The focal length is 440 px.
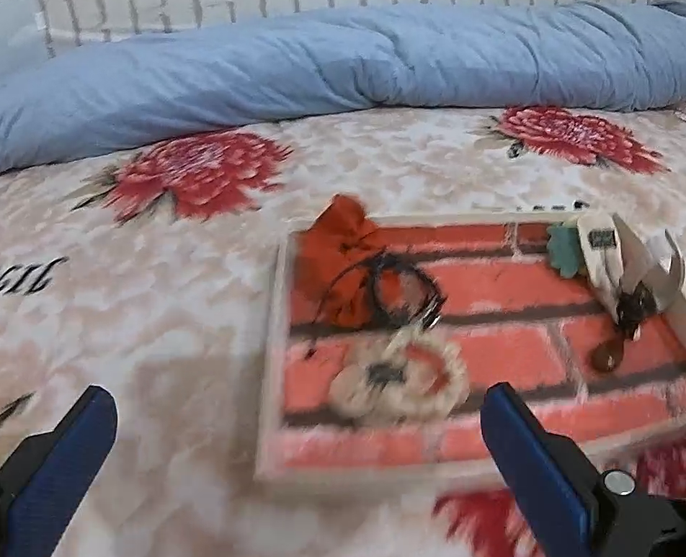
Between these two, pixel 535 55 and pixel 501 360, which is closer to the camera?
pixel 501 360

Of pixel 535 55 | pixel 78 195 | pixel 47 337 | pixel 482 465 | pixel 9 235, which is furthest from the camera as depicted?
pixel 535 55

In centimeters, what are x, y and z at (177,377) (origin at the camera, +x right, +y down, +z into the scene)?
(-11.4, 7.0, 29.1)

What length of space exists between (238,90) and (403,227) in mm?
408

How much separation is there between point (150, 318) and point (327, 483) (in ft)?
0.702

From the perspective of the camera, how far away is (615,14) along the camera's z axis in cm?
71.6

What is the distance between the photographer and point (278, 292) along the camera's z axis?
316 mm

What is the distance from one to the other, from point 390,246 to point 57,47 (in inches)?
41.94

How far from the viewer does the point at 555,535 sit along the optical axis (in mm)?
70

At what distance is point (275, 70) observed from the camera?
25.12 inches

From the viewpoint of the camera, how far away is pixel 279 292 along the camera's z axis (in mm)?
317

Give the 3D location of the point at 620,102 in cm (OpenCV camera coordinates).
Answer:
(55.4, -33.3, 70.1)

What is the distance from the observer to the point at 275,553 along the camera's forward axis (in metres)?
0.199

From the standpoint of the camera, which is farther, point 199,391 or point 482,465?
point 199,391

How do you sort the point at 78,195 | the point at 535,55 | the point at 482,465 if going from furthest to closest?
the point at 535,55 > the point at 78,195 > the point at 482,465

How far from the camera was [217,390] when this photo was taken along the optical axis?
0.921ft

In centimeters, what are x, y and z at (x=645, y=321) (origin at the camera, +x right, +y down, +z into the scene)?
(25.7, 3.8, 31.2)

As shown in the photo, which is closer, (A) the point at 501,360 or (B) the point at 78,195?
(A) the point at 501,360

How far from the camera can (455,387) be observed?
25.8 centimetres

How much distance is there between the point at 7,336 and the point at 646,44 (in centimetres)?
113.1

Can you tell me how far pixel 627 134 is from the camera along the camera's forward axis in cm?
62.6

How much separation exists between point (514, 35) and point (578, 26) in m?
0.182

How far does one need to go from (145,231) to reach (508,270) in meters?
0.367
